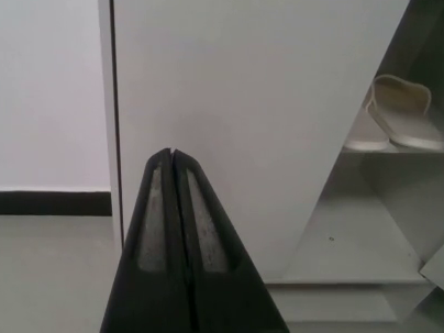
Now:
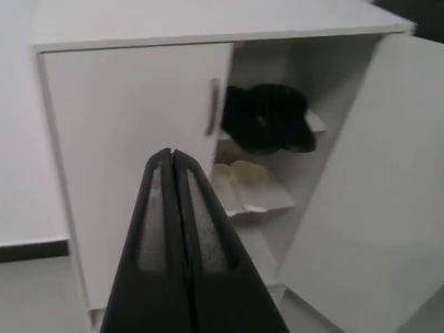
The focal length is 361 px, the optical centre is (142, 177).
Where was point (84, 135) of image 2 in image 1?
out of view
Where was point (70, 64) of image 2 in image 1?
out of view
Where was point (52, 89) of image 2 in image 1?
out of view
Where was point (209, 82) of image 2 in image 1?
out of view
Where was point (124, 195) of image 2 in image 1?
[220, 45]
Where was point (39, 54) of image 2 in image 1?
out of view
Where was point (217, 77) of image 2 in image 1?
out of view
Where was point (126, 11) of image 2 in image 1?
out of view
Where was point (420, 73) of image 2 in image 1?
out of view
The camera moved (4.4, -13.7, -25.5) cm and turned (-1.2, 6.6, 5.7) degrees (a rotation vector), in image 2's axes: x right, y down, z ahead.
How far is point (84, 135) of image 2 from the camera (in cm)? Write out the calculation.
Match in image 1: out of view, so can't triangulate
Depth by eye: about 45.2 cm
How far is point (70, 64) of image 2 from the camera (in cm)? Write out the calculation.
Match in image 1: out of view, so can't triangulate
Depth by eye: about 38.8 cm
